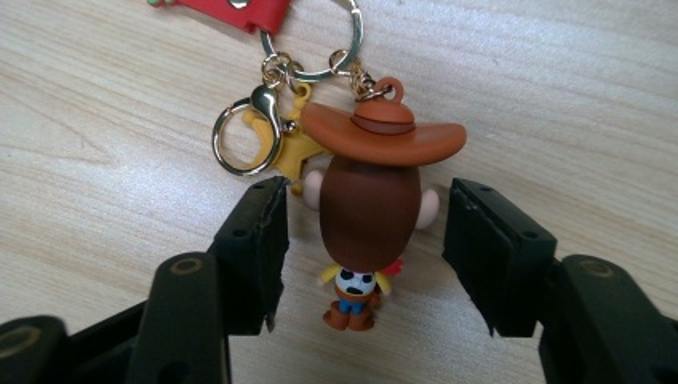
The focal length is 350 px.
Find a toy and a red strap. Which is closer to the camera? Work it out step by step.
Toy: pixel (370, 202), depth ≈ 7.6 cm
Red strap: pixel (248, 16), depth ≈ 9.8 cm
Depths: 7.6 < 9.8
Closer: toy
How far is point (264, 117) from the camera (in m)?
0.106
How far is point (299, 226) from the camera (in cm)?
11.3
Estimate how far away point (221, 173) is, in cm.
11.1
